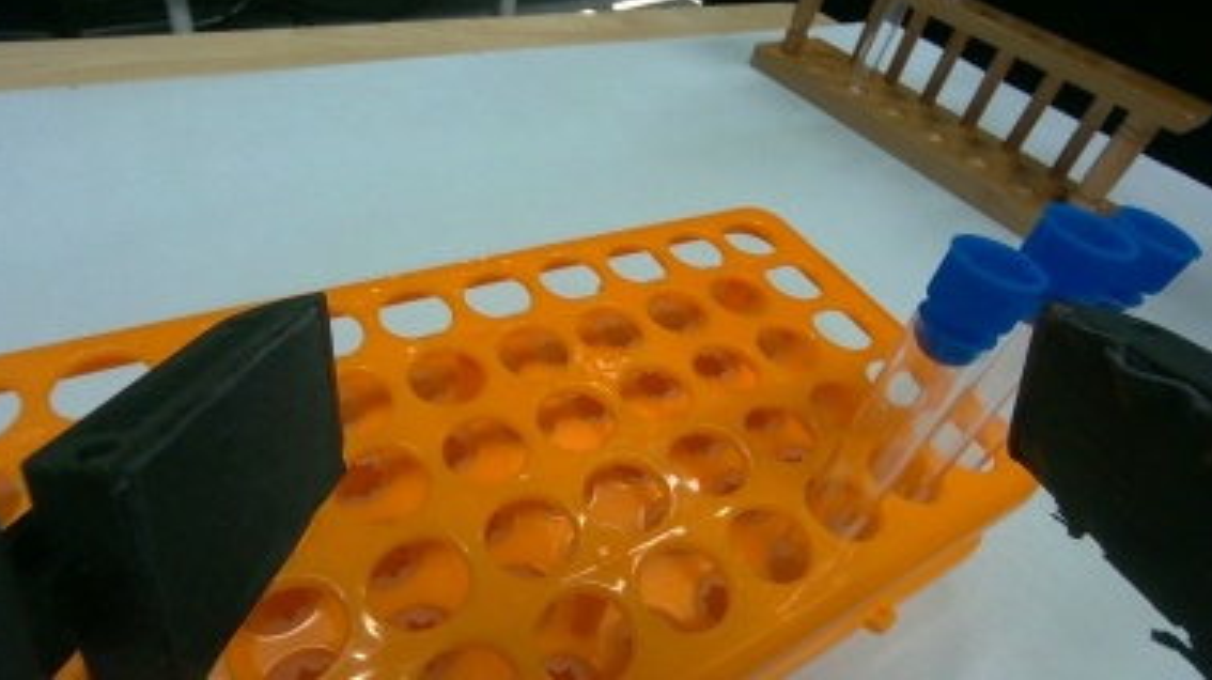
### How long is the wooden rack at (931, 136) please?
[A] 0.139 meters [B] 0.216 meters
[B] 0.216 meters

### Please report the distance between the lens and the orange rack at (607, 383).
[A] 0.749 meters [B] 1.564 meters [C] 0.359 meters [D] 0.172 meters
[D] 0.172 meters

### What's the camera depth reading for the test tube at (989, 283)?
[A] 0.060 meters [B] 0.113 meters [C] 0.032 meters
[B] 0.113 meters

